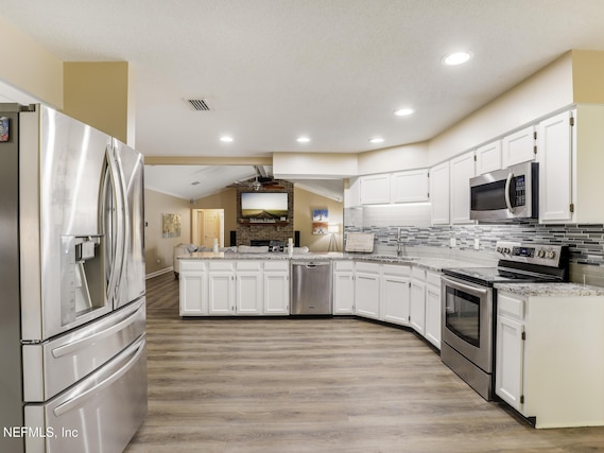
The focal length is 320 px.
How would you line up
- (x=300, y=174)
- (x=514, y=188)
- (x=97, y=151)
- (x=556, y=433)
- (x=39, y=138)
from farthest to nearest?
(x=300, y=174)
(x=514, y=188)
(x=556, y=433)
(x=97, y=151)
(x=39, y=138)

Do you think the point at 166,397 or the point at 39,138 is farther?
the point at 166,397

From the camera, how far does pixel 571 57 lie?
2075 mm

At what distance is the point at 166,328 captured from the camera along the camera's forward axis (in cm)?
407

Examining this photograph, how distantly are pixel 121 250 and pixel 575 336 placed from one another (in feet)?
9.22

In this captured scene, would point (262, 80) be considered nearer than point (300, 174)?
Yes

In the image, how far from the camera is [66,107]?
7.25 ft

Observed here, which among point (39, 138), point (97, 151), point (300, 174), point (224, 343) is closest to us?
point (39, 138)

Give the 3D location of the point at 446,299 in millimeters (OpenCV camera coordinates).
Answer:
(1348, 684, 3010)

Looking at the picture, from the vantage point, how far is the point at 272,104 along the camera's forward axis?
300cm

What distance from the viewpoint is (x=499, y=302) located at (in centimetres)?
233

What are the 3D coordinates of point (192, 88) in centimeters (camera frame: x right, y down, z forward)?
(-90, -113, 263)

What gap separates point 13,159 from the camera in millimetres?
1245

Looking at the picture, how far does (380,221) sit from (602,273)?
282 centimetres

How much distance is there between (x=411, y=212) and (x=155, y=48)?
3642 mm

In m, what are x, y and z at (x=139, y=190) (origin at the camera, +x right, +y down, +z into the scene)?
(-0.98, -0.22, 1.95)

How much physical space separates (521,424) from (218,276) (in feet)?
11.5

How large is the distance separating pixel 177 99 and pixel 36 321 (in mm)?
2189

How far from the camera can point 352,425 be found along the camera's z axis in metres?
2.07

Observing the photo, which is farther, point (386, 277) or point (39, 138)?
point (386, 277)

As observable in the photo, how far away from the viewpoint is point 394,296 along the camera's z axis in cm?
404

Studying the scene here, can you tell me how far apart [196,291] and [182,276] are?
11.5 inches

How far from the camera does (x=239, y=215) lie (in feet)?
37.5
